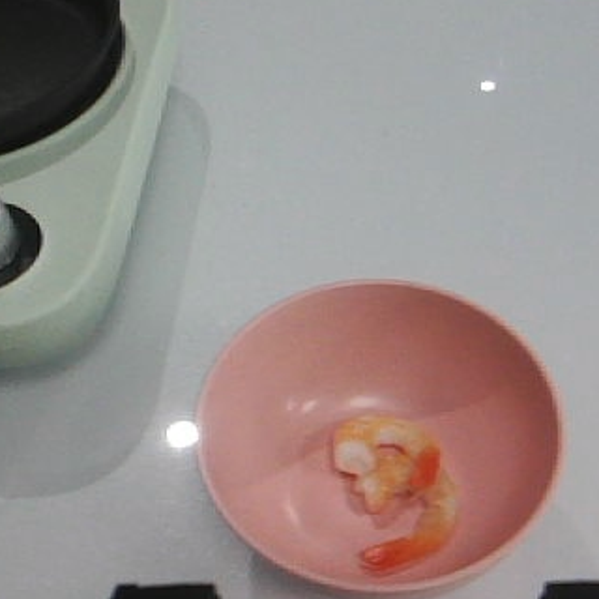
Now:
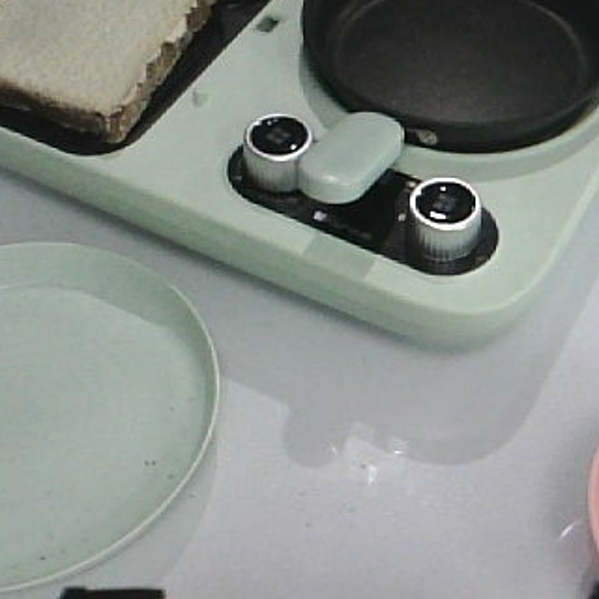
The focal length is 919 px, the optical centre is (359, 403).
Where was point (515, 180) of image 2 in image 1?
[46, 170]
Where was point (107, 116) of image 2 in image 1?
out of view
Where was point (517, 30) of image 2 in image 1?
[14, 21]
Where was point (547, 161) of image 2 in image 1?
[76, 142]
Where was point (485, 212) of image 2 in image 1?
[18, 210]
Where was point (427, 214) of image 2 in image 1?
out of view
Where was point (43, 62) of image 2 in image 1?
out of view
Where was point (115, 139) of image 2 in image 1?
out of view
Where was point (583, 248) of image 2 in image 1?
[165, 221]
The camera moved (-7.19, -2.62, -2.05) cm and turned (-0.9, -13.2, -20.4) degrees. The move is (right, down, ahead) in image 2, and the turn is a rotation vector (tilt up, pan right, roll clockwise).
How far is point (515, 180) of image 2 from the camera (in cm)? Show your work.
Same point in image 1: (46, 170)
Lens distortion: small
With the camera's turn undone = (46, 170) rotated by (0.9, 13.2, 20.4) degrees = (362, 109)
Shift in x = 362 − 515 = -153 px
Pixels from centre = 362 − 359 = 3 px
Depth = (focal length × move right − pixels from centre × move ahead) / shift = (919 × (-7.19) − 3 × (-2.05)) / (-153) = (-6607.61 − (-6.15)) / (-153) = -6601.46 / (-153) = 43.1 cm
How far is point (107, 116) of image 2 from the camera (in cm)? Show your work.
Same point in image 1: out of view, so can't triangulate
Estimated depth ≈ 43.6 cm
